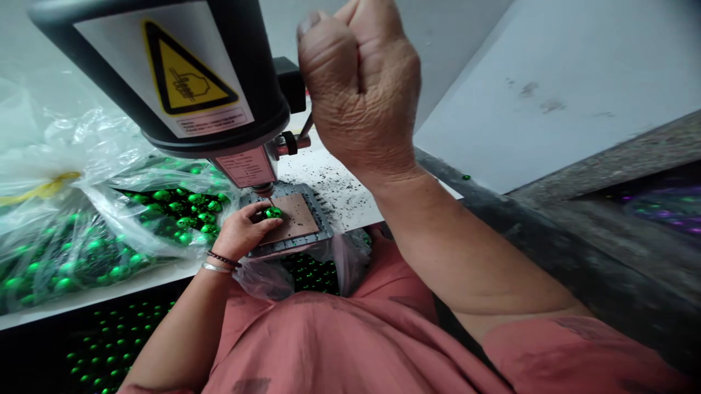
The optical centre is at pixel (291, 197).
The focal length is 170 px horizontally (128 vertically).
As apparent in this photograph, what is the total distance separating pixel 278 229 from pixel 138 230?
0.213 m

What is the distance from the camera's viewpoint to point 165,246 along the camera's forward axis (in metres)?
0.266

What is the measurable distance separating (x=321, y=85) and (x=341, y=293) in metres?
0.485

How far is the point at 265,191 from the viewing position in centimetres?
20.9

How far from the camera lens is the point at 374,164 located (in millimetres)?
108

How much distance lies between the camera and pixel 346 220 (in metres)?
0.343

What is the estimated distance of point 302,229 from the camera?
305 millimetres

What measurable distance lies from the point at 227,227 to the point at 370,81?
0.252 meters

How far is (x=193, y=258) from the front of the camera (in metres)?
0.271

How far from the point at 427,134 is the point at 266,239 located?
155.1cm

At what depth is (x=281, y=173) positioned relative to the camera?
43.4cm

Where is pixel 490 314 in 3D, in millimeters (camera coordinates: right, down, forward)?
(155, 121, 133)

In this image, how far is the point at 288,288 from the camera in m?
0.402

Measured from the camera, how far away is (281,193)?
0.370 metres

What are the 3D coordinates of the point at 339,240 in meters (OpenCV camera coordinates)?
(0.090, 0.110, 0.328)

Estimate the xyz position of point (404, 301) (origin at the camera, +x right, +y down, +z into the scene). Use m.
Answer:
(0.226, 0.280, 0.344)

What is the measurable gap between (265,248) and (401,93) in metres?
0.308
